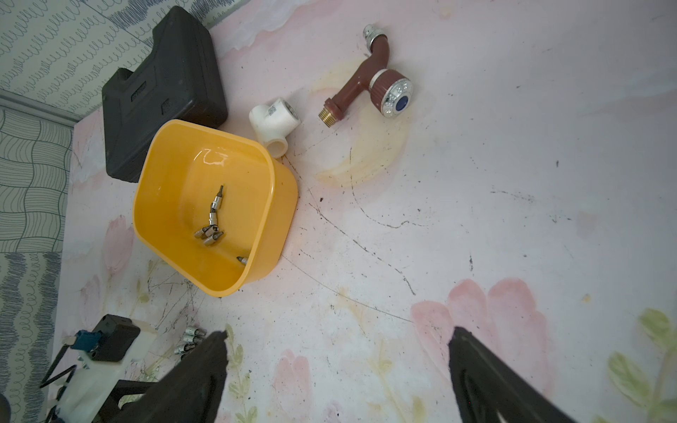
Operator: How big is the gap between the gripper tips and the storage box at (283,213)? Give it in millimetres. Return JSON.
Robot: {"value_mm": 187}
